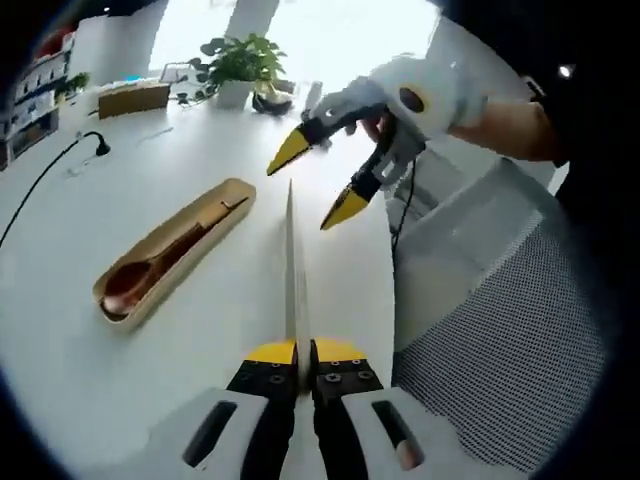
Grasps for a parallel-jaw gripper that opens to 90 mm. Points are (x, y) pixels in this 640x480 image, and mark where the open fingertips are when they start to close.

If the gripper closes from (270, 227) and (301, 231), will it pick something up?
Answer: Yes

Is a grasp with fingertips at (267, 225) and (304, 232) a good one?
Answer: Yes

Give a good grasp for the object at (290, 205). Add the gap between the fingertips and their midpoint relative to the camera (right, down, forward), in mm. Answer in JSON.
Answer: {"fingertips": [[265, 222], [305, 230]], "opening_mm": 51, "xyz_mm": [-31, -19, 257]}

